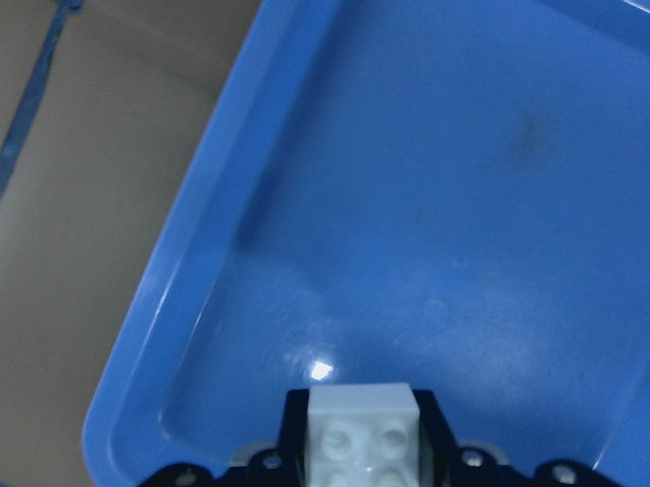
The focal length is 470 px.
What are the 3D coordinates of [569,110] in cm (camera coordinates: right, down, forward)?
(11.8, -6.6, 22.9)

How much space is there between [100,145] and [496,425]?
249mm

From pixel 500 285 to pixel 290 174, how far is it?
0.12 m

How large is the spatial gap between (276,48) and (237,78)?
0.069 feet

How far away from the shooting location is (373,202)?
23.5 cm

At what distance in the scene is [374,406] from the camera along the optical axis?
0.448 feet

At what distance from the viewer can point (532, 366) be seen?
0.791ft

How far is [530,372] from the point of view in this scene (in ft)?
0.79

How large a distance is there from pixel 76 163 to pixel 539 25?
0.785ft

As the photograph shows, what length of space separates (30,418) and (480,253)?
254 millimetres

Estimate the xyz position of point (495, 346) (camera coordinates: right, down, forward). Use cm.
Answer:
(8.5, 5.2, 24.0)

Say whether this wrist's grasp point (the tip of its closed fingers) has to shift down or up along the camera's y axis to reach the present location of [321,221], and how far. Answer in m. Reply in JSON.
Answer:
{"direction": "up", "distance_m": 0.069}

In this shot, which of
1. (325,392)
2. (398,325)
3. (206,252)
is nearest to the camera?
(325,392)

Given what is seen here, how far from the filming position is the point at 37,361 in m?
0.25

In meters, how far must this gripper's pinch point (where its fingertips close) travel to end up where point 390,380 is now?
0.09

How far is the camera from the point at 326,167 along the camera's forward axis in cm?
23.4

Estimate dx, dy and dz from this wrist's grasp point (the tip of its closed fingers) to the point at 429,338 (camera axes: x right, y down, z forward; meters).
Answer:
(0.039, -0.010, 0.080)

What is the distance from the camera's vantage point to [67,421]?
252mm

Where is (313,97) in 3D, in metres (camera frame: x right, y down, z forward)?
(-0.007, -0.073, 0.231)

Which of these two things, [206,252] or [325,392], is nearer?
[325,392]

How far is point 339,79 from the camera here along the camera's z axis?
23.1 cm

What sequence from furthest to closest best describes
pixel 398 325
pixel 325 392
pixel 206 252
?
pixel 398 325
pixel 206 252
pixel 325 392

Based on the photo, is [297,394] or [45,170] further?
[45,170]

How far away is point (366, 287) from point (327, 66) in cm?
11.1

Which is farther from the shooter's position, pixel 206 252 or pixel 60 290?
pixel 60 290

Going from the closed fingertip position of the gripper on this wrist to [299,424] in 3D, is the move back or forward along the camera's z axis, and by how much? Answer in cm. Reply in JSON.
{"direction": "back", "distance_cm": 2.7}

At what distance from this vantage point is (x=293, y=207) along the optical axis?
9.31 inches
